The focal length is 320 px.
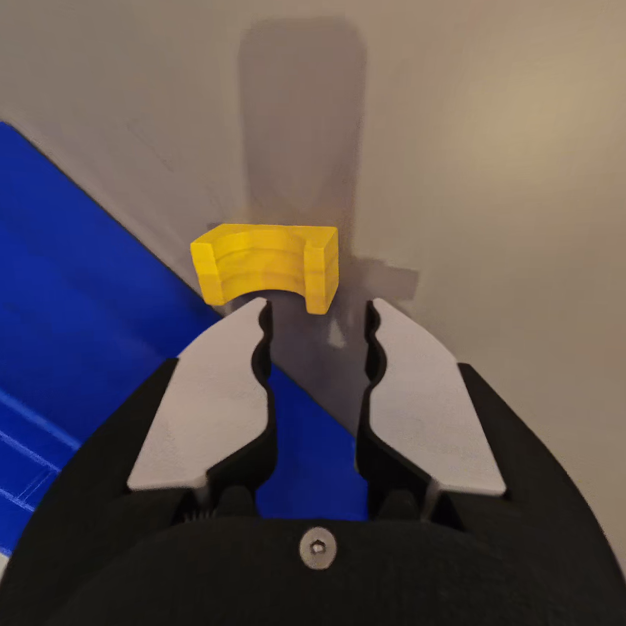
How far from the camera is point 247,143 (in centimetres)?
14.4

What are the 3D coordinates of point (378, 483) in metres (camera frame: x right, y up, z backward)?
(0.015, -0.039, -0.072)

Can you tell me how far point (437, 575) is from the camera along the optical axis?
0.04 meters

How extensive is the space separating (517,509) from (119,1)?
0.673 feet

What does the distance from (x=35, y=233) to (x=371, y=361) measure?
14.9cm

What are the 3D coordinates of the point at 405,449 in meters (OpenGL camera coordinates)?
(0.020, -0.029, -0.067)

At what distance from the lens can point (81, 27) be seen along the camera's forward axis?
13.8 cm

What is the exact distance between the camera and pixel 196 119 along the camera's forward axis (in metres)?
0.14

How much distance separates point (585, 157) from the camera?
0.378 ft

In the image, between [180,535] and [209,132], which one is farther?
[209,132]

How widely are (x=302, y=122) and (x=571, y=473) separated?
246 millimetres

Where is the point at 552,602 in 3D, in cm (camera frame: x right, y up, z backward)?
(3.4, -4.1, -4.3)

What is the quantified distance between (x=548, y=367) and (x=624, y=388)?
0.119 feet

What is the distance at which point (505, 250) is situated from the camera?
0.451 ft

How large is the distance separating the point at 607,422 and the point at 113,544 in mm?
222

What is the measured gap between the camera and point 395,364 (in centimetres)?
9.1

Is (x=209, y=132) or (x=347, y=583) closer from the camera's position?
(x=347, y=583)

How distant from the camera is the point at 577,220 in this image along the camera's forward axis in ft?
0.41

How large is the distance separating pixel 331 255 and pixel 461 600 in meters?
0.12

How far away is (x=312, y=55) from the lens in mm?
122
